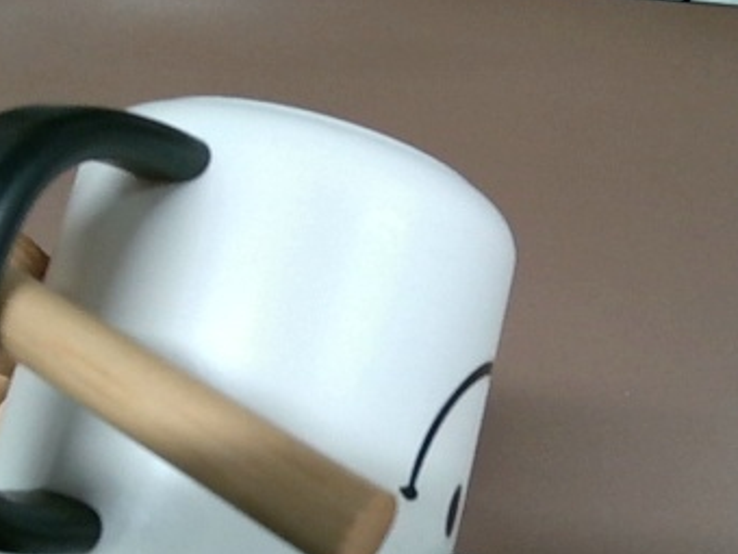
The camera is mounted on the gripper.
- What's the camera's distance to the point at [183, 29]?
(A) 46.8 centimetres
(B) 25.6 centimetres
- A
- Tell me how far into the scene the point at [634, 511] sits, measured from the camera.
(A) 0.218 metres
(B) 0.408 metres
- B
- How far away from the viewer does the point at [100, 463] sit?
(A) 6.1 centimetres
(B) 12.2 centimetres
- B
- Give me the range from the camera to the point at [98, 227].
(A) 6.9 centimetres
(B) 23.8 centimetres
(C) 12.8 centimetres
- C
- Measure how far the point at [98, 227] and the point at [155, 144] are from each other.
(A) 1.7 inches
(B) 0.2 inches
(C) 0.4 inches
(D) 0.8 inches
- D
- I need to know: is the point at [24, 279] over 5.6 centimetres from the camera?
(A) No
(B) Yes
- B
